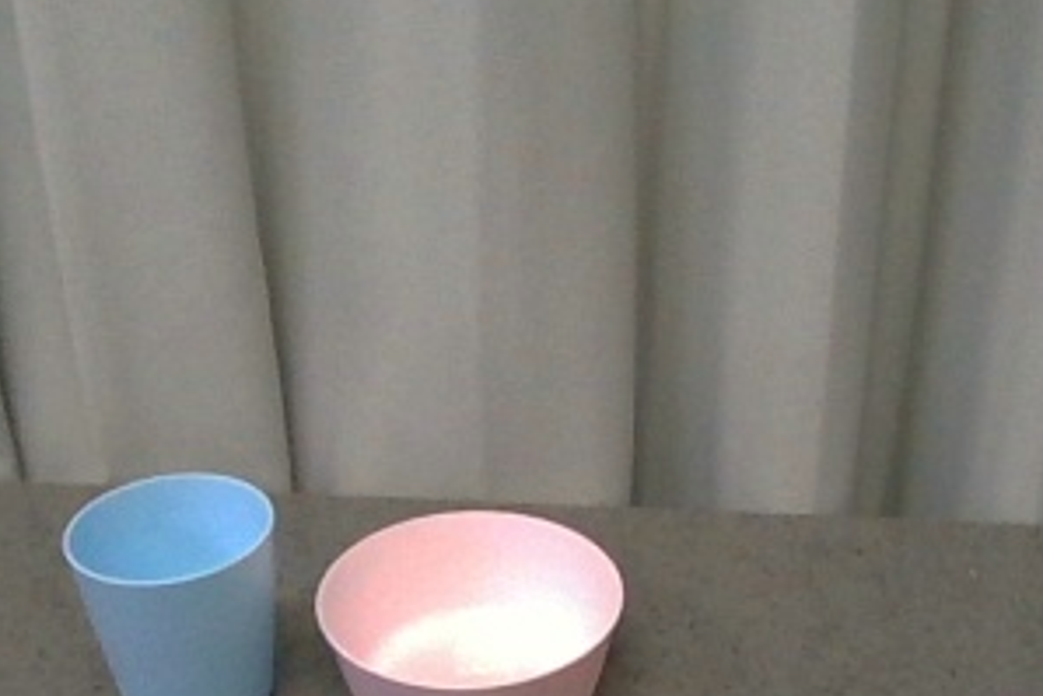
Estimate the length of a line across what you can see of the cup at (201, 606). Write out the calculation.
Physical size ≈ 6.9 cm
Edges: (85, 606), (274, 606)
Size in the image = 274 - 85 = 189 px
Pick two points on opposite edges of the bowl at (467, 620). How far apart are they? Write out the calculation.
Physical size ≈ 11.4 cm
Edges: (327, 634), (610, 634)
Size in the image = 610 - 327 = 283 px
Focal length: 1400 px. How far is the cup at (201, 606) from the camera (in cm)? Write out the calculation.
Distance from the camera = focal length * physical size / size in the image = 1400 * 6.9 / 189 = 51.1 cm
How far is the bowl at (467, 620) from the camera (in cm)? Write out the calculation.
Distance from the camera = focal length * physical size / size in the image = 1400 * 11.4 / 283 = 56.4 cm
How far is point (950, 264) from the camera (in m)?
0.667
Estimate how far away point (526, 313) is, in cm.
64.6
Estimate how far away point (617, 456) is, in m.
0.707
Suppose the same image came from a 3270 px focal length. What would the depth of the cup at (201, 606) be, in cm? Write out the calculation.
Distance from the camera = focal length * physical size / size in the image = 3270 * 6.9 / 189 = 119.4 cm
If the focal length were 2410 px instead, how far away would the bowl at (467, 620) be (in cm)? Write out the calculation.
Distance from the camera = focal length * physical size / size in the image = 2410 * 11.4 / 283 = 97.1 cm
